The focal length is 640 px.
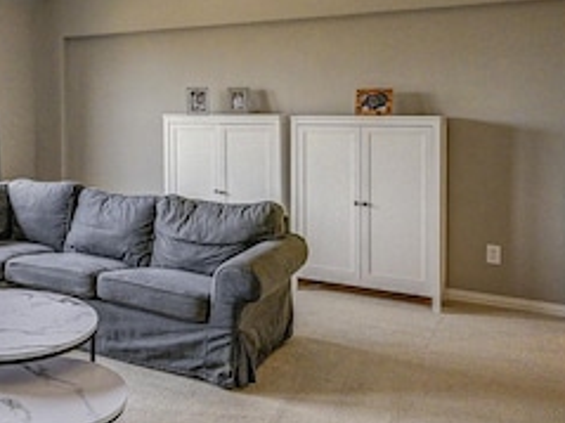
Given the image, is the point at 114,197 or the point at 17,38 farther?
the point at 17,38

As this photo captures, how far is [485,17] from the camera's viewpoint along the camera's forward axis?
496 centimetres

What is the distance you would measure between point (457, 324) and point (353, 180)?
3.83 ft

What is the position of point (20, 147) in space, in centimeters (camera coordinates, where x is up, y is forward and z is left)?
(64, 612, 268)

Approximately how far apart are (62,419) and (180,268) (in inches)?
66.7

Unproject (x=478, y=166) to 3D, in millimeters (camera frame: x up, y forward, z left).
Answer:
(348, 5101, -1334)

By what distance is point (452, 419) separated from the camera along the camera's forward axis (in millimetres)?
3164

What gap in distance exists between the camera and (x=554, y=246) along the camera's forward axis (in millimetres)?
4989

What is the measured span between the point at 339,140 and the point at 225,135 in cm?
94

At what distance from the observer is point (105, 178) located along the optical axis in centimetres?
625

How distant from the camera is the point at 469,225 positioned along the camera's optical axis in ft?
17.0

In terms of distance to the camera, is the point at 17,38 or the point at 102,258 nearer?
the point at 102,258

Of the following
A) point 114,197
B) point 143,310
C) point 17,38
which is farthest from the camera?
point 17,38

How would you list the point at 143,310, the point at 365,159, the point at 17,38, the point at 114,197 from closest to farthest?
the point at 143,310
the point at 114,197
the point at 365,159
the point at 17,38

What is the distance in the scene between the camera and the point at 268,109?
555 cm

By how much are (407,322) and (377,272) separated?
1.73 feet

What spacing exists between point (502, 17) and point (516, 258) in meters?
1.70

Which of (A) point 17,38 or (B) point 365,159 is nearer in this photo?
(B) point 365,159

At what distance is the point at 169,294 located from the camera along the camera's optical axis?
3328mm

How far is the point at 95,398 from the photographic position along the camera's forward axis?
2.23m

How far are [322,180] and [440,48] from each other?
130 cm

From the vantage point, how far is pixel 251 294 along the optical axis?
10.5 feet

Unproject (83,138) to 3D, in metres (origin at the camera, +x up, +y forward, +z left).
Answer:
(0.75, 6.28, 2.04)
